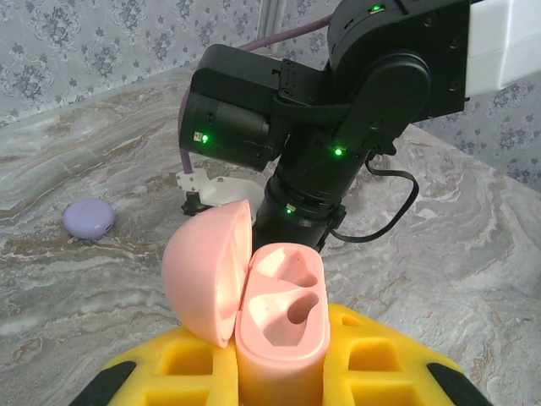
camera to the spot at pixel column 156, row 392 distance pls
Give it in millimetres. 55 mm
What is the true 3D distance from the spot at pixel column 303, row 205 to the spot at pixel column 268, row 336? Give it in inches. 6.8 in
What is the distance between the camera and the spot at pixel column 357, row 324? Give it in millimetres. 78 mm
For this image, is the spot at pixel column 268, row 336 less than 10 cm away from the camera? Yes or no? Yes
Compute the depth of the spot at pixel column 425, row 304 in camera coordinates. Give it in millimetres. 384 mm
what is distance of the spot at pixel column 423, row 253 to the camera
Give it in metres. 0.437 m
